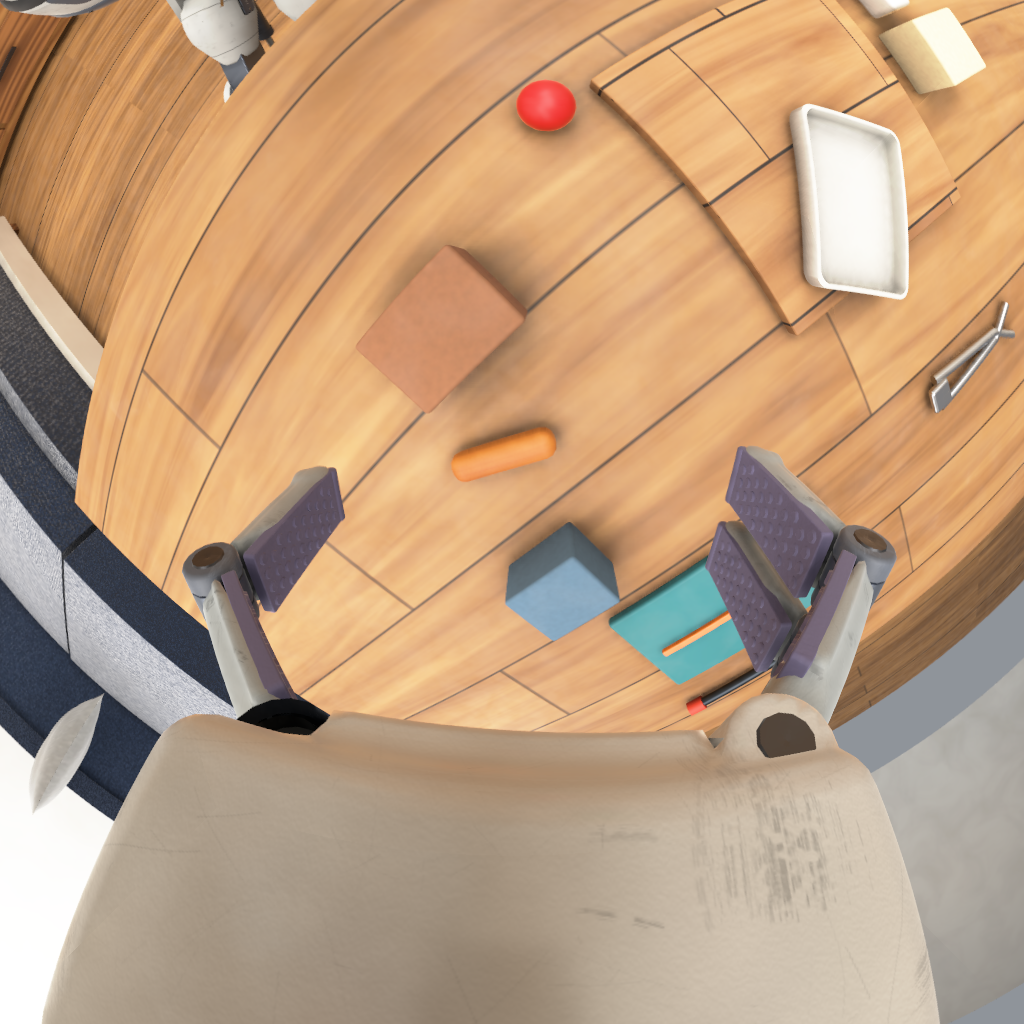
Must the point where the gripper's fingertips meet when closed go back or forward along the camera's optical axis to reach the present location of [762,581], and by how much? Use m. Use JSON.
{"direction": "back", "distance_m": 0.028}

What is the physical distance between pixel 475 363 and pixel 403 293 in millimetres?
58

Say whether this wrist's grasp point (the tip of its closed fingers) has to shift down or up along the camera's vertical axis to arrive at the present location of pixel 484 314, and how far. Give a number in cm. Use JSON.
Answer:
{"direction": "up", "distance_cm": 10.3}

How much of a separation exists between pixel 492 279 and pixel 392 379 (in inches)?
3.32

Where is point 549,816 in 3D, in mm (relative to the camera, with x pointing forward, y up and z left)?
(30, -25, -3)

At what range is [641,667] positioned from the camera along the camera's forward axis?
17.36 inches

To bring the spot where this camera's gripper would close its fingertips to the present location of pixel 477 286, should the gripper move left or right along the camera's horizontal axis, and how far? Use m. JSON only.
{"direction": "left", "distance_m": 0.024}

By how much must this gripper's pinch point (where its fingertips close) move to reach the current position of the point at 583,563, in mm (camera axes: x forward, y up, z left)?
(183, -41, -46)

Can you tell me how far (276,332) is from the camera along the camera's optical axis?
0.278 metres

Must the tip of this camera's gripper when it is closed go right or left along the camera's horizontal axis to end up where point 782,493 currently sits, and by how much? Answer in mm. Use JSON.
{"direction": "right", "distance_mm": 60}

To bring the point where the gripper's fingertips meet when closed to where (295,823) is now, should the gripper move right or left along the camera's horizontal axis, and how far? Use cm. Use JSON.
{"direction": "left", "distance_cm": 2.4}

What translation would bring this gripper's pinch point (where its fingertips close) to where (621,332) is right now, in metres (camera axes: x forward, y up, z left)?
(0.140, 0.117, -0.068)

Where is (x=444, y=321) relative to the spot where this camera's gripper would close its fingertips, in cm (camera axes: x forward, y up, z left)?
(9.3, 10.1, 4.3)

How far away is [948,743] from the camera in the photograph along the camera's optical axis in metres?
2.001

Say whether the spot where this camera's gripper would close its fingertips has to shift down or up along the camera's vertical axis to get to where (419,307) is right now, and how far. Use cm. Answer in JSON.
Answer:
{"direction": "up", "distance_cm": 10.9}

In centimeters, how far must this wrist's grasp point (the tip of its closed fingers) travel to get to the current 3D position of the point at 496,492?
21.0

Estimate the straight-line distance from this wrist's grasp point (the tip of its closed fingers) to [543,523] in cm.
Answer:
22.3

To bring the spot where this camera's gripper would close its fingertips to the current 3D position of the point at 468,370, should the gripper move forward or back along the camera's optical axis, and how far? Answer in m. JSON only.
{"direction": "forward", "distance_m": 0.108}

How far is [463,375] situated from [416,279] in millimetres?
62

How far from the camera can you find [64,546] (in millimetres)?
717
